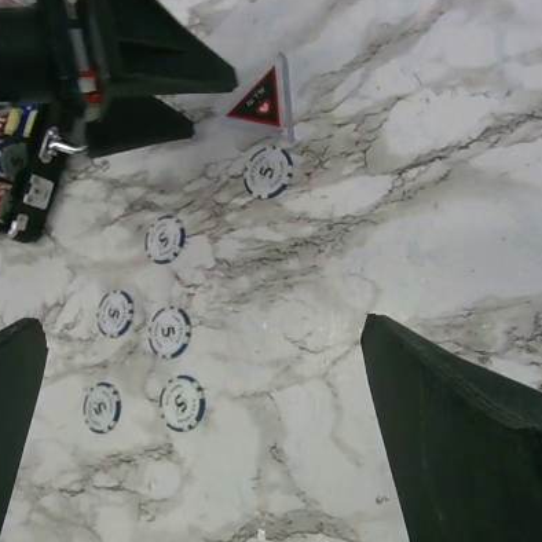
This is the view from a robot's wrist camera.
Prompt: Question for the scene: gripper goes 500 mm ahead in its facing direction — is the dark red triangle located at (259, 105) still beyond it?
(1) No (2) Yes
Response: (1) No

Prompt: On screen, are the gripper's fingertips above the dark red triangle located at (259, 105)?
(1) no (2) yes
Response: (1) no

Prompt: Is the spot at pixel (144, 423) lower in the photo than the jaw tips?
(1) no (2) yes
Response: (2) yes

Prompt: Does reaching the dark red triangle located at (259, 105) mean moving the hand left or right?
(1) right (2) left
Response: (1) right

